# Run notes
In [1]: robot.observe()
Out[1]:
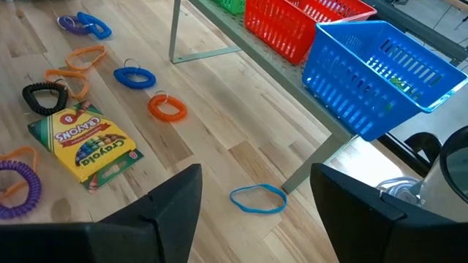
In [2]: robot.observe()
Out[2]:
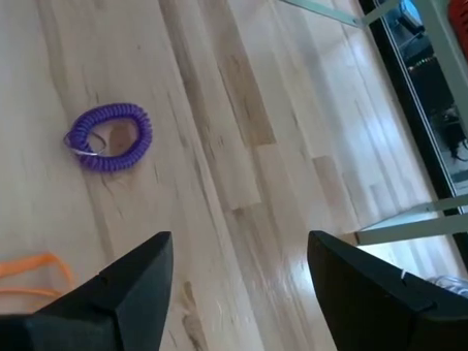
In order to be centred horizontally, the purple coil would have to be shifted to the right.
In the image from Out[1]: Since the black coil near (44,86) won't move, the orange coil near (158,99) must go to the left in the image to meet it.
